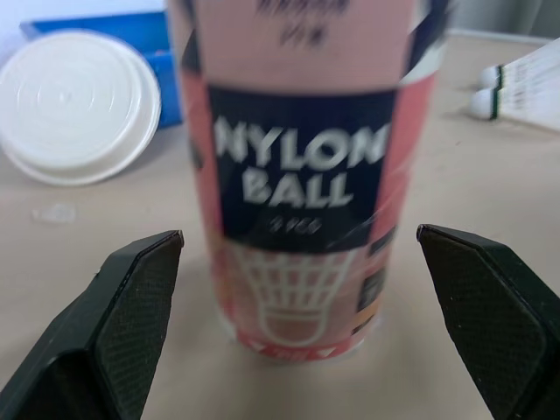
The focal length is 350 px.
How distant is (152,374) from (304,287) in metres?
0.042

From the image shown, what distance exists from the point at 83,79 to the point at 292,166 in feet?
0.663

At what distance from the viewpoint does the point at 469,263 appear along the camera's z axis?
7.5 cm

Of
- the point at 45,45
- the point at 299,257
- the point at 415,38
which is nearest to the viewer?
the point at 415,38

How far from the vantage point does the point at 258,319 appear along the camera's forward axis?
0.104m

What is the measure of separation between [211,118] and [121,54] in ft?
0.597

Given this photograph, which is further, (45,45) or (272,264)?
(45,45)

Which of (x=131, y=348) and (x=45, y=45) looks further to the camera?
(x=45, y=45)

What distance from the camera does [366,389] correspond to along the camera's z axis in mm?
103

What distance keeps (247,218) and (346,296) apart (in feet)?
0.128

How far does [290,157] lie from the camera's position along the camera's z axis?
7.0 cm

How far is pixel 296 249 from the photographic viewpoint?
85 mm

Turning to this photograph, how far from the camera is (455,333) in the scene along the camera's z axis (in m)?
0.081

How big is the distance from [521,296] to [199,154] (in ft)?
0.235

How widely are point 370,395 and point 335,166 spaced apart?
0.073m

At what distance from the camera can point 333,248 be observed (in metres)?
0.085

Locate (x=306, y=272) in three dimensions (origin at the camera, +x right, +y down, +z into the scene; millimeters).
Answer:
(7, 16, 89)

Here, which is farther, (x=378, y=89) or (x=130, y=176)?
(x=130, y=176)

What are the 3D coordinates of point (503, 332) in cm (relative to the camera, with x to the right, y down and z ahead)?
(4.3, 2.3, 6.4)

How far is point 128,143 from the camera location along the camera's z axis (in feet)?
0.695

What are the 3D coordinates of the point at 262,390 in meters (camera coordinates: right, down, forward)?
(-0.005, 0.056, 0.105)

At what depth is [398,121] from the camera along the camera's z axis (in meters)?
0.070

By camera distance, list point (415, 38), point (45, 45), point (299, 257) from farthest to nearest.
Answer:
point (45, 45) → point (299, 257) → point (415, 38)
